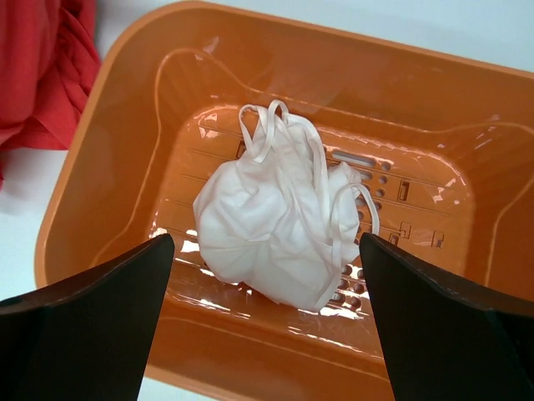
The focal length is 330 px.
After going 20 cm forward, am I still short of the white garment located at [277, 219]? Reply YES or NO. NO
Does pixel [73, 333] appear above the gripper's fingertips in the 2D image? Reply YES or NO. NO
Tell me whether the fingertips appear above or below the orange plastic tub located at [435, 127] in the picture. below
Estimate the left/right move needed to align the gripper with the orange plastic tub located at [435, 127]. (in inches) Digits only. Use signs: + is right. +6.8
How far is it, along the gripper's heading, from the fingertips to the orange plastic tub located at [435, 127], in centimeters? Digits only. 19.2
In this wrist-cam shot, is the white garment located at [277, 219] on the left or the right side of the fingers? right
